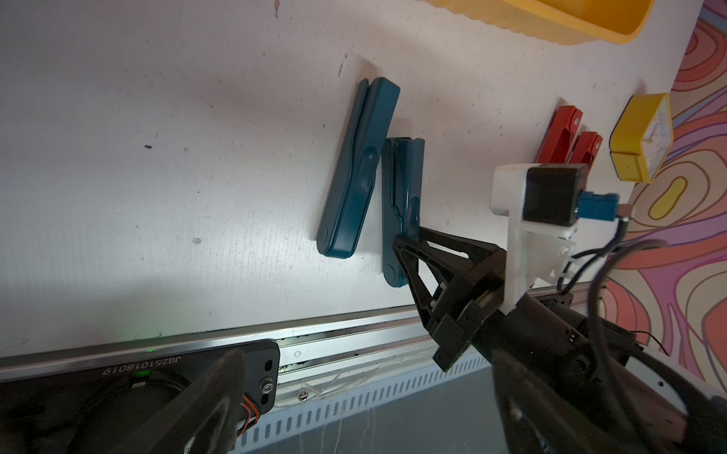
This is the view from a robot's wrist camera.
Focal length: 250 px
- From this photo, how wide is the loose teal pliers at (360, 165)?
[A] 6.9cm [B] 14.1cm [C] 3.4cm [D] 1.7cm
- C
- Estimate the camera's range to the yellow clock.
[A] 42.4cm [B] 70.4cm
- A
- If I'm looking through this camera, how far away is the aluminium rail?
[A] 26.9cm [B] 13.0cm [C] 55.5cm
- A
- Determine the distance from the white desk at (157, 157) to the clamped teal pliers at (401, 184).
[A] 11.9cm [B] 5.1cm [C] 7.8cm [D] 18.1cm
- D
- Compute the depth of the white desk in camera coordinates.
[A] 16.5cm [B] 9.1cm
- A
